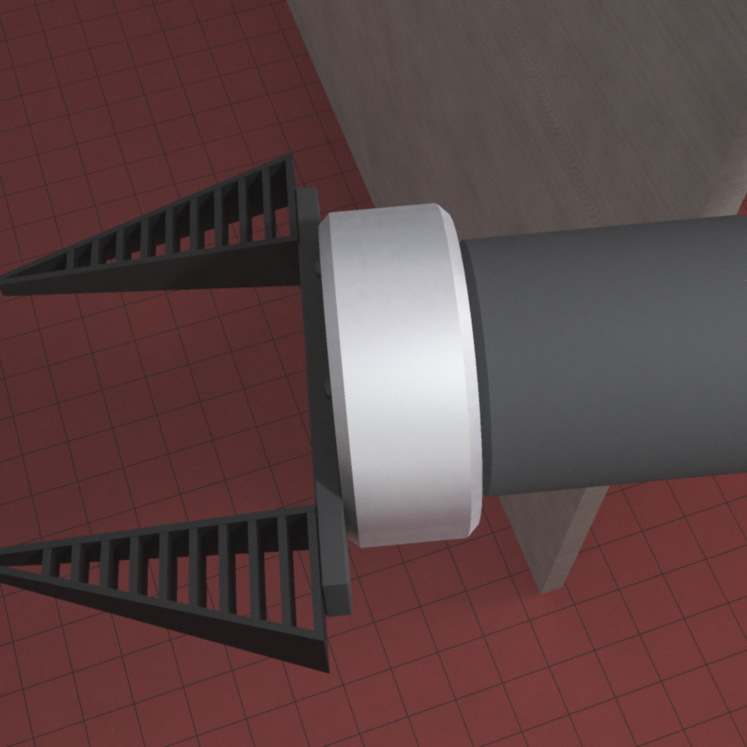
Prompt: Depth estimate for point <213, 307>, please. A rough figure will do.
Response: around 1163 mm

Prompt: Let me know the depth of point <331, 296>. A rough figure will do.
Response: around 254 mm

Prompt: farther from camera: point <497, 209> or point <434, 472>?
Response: point <497, 209>

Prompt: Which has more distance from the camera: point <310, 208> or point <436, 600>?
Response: point <436, 600>

